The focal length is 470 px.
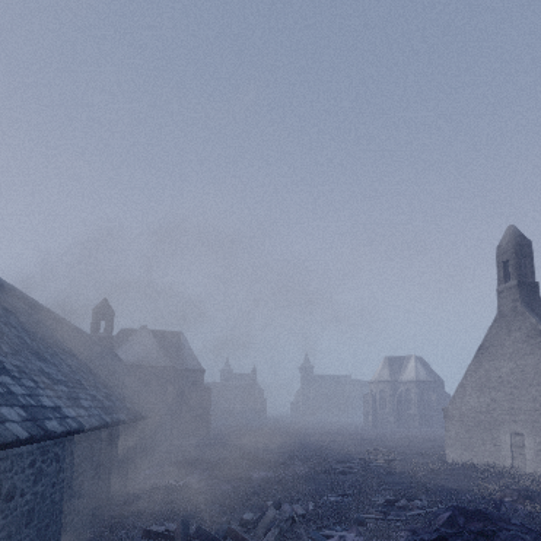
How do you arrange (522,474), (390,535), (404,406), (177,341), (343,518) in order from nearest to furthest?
(390,535), (343,518), (522,474), (177,341), (404,406)

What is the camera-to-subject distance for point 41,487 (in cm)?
854

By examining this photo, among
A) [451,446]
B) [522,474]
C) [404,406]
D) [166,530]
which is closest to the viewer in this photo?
[166,530]

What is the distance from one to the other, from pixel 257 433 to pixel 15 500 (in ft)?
180

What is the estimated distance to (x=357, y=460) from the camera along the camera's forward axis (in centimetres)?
2703

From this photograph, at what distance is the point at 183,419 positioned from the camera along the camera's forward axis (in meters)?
51.0

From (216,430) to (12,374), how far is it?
61580 millimetres

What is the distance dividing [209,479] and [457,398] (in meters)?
15.6

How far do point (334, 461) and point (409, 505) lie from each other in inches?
520

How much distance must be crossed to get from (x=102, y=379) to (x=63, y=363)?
560 cm

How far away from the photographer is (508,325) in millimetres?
23066

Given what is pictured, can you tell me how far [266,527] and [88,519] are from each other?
474 cm

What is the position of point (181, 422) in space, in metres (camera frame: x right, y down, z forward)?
(-9.36, 16.84, 51.17)

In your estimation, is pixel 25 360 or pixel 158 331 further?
pixel 158 331

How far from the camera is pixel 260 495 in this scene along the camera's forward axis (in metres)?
15.8

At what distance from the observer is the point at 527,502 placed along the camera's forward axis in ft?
40.7

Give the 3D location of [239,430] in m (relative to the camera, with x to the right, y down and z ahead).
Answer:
(-4.12, 23.64, 66.88)

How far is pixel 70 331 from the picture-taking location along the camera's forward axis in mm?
30924

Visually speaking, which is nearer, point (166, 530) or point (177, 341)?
point (166, 530)

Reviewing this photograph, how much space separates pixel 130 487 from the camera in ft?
64.1

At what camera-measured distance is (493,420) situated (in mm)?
23326

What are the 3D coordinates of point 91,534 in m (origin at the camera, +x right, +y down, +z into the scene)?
(-4.67, 7.07, 12.49)
